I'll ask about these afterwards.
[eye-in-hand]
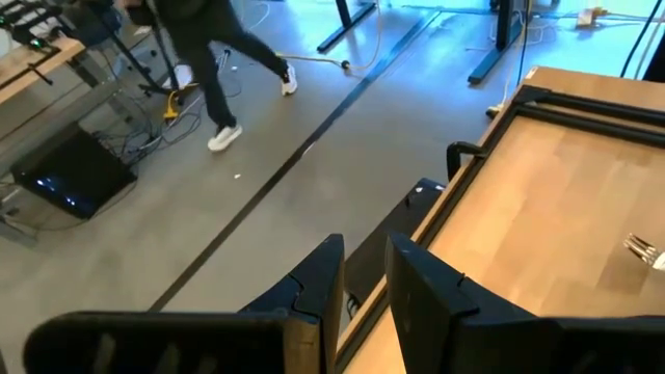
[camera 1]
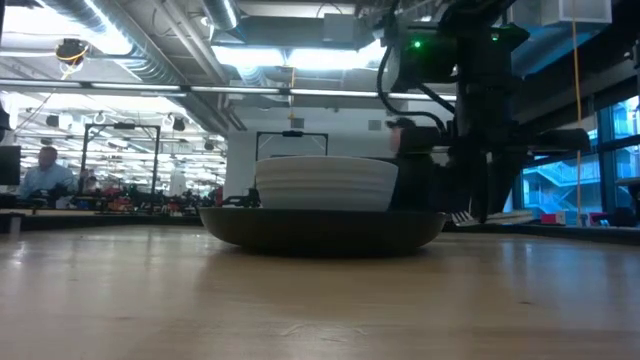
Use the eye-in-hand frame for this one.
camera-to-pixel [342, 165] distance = 2.03 metres.
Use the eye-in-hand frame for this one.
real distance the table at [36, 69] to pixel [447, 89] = 2.55 metres.
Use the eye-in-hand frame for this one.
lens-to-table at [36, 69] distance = 2.03 metres.
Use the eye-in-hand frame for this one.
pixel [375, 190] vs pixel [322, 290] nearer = Pixel [322, 290].
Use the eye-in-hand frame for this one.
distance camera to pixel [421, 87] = 2.26 metres.
